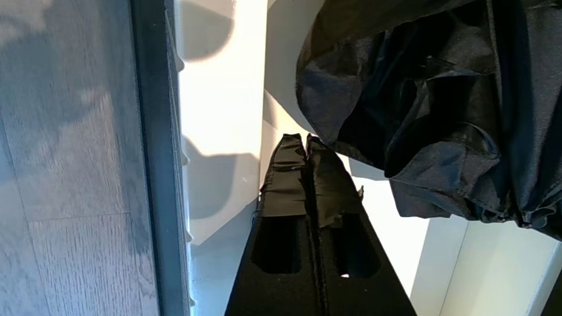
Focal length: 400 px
[request] I want to know how far the spot at pixel (156, 238) is from the camera. Measure in centimeters. Number only.
[reply] 57.0
[request] Is distance camera to the spot at pixel (5, 227) smaller than 30 centimeters? True or false?
[reply] false
[request] Work out whether the spot at pixel (78, 278) or the spot at pixel (79, 124) is the more distant one.
[reply] spot at pixel (78, 278)
[request] Which object has the greater depth, the spot at pixel (121, 18) or the spot at pixel (43, 303)?
[reply] spot at pixel (43, 303)
